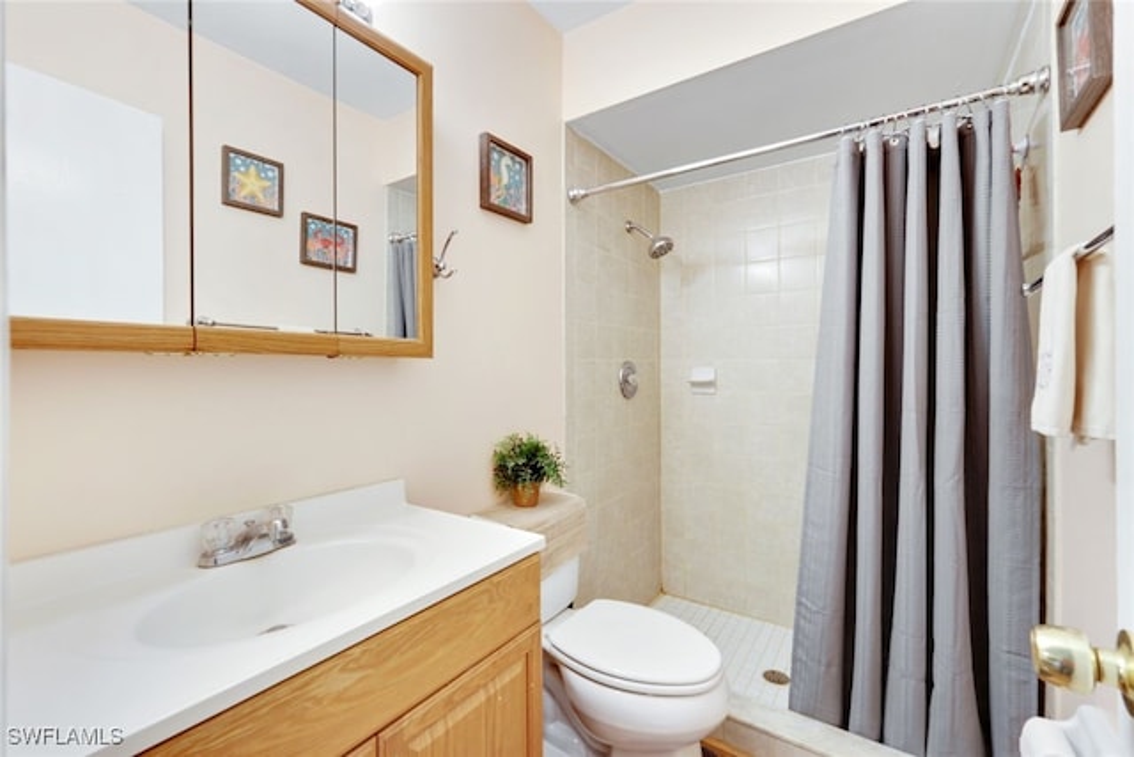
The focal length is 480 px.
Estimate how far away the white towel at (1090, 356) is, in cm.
71.7
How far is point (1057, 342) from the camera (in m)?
0.750
